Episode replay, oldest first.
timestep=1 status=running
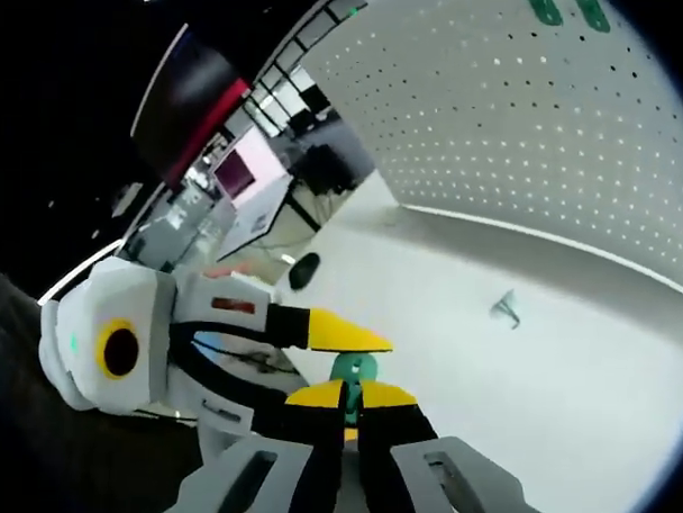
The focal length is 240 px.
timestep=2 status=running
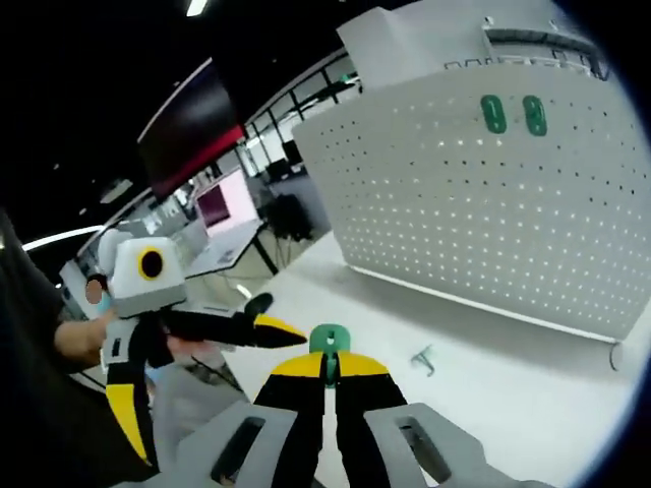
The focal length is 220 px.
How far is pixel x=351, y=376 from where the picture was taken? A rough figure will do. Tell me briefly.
Roughly 79mm.
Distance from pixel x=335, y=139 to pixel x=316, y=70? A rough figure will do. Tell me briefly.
Estimated: 4066mm.
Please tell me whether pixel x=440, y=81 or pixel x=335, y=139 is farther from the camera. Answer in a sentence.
It would be pixel x=335, y=139.
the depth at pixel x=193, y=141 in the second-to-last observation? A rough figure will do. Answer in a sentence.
The depth is 611mm.
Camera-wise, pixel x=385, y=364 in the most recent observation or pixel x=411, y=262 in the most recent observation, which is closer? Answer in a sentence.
It's pixel x=385, y=364 in the most recent observation.
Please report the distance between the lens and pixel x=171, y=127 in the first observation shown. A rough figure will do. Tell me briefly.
Looks like 560mm.
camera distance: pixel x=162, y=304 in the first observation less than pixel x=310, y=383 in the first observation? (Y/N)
Y.
